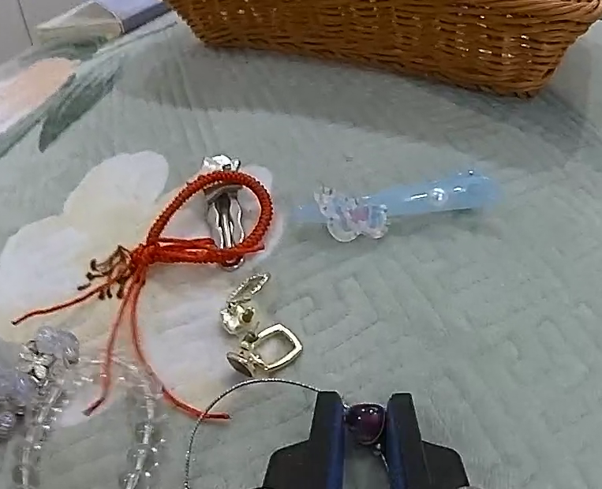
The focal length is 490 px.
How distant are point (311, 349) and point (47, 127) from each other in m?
0.238

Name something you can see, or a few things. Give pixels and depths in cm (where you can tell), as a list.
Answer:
- thin wire necklace (239, 397)
- wicker basket (389, 3): 21.0 cm
- red cord bracelet (200, 248)

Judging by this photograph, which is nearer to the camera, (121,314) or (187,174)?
(121,314)

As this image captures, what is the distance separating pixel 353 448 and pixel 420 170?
4.60 inches

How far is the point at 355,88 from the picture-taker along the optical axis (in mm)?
246

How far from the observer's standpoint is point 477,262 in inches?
6.04

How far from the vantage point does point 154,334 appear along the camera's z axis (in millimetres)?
151

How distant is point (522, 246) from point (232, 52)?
23.2 centimetres

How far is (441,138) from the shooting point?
0.674 feet

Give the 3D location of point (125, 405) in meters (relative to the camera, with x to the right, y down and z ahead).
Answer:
(-0.053, 0.047, 0.133)

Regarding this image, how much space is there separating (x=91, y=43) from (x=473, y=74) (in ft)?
1.092

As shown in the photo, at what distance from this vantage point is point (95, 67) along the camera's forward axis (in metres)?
0.332

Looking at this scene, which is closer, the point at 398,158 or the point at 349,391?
the point at 349,391

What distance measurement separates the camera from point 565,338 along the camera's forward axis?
128mm

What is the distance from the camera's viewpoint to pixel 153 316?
156 mm

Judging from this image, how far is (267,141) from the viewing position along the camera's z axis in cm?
21.9

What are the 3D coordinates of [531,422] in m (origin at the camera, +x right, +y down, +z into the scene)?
(0.060, 0.047, 0.112)

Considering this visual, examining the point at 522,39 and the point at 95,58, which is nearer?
the point at 522,39
